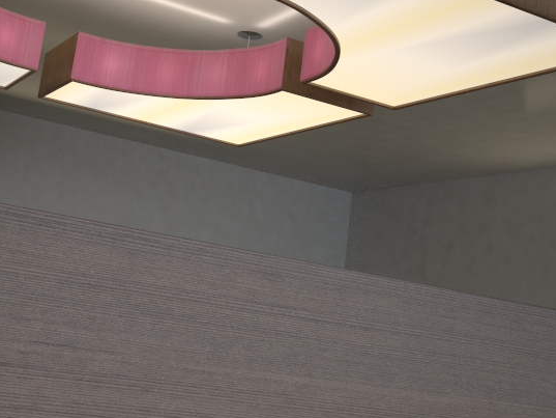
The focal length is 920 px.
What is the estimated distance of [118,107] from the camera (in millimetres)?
4359

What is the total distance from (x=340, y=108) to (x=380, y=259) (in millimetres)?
4999

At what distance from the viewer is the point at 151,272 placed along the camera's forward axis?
121cm

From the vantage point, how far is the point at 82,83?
395cm

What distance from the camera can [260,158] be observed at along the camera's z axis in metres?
8.17

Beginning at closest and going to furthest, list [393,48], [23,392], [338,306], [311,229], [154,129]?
[23,392] < [338,306] < [393,48] < [154,129] < [311,229]

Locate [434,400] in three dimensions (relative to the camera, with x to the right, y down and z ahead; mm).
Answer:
(235, 288, 1449)

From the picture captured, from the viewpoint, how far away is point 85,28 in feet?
16.7

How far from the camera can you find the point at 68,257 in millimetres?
1150

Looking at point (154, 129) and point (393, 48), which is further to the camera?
point (154, 129)

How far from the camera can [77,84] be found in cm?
402

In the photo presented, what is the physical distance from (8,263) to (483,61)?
232 cm

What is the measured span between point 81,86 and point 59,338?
120 inches

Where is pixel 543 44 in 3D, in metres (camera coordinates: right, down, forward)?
(0.82, -0.51, 2.90)

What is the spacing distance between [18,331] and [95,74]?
2999 mm

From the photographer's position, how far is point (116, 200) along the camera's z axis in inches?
314

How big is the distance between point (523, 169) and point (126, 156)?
10.9 feet

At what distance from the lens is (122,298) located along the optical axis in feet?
3.89

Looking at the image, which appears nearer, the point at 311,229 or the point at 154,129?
the point at 154,129

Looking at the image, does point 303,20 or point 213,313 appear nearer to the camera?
point 213,313

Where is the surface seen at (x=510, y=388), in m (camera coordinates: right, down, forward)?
(0.37, 0.28, 1.53)

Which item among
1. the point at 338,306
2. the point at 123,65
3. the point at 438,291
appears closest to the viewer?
the point at 338,306

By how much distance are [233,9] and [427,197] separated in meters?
4.22
